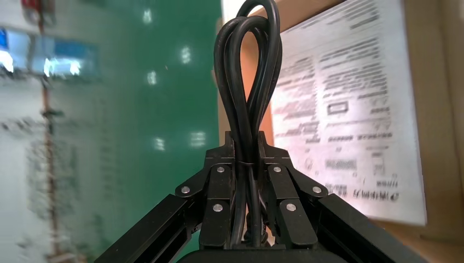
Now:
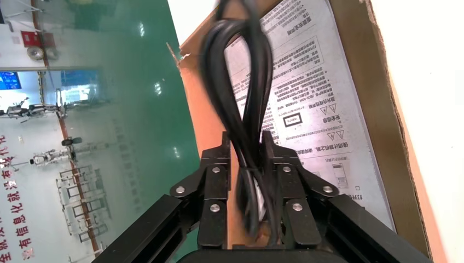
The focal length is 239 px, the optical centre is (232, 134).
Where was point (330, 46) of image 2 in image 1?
[394, 43]
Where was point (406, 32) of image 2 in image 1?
out of view
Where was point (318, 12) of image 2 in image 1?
[387, 12]
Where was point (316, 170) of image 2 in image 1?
[353, 158]
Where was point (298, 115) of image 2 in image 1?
[345, 103]
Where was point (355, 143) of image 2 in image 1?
[401, 134]
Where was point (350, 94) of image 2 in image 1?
[405, 89]
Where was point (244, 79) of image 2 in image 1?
[293, 65]
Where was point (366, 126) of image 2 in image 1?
[416, 119]
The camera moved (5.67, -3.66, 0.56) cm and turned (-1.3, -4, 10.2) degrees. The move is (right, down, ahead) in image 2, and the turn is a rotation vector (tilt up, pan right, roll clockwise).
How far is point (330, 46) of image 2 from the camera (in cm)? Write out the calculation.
In image 1: (394, 43)
Lens distortion: small
With the camera's turn undone = (394, 43) rotated by (1.3, 4, -10.2) degrees = (401, 1)
Parallax in x = 401 - 330 = 71 px
Pixels from centre = 401 - 232 = 169 px
Depth = (focal length * move right - pixels from centre * move ahead) / parallax = (239 * 5.67 - 169 * 0.56) / 71 = (1355.13 - 94.64) / 71 = 1260.49 / 71 = 17.8 cm
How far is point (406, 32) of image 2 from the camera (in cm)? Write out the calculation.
In image 1: out of view, so can't triangulate
Depth by eye ≈ 14.5 cm
